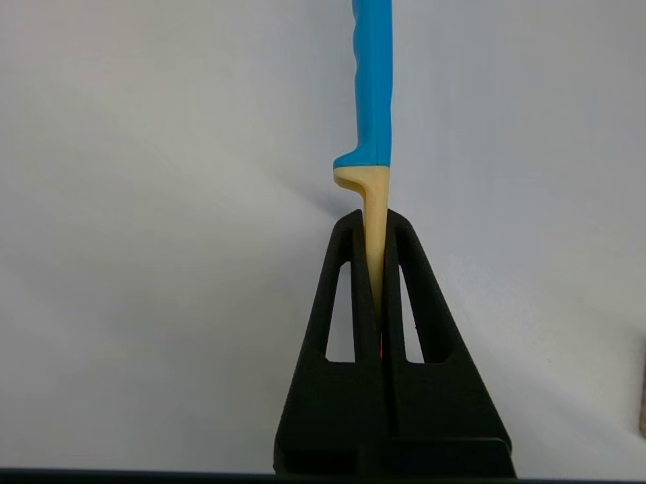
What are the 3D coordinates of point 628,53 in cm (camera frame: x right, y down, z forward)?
(11.6, -7.2, 16.3)

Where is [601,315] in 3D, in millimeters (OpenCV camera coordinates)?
(94, 25, 145)

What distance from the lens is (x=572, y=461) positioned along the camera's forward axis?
0.451 ft

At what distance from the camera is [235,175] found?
0.149m

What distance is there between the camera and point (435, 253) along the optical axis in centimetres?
14.7

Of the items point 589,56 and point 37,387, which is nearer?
point 37,387

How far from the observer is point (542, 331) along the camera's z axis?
144 mm

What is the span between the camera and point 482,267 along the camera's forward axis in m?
0.146

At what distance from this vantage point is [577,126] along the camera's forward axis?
0.157 meters

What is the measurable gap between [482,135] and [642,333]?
86 millimetres

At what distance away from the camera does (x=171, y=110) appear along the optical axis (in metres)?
0.153

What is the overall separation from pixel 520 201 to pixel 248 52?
0.363ft

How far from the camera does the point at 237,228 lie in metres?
0.146

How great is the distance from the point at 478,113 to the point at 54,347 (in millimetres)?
164

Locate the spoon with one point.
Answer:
[371, 122]

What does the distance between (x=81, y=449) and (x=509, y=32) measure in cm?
20.5
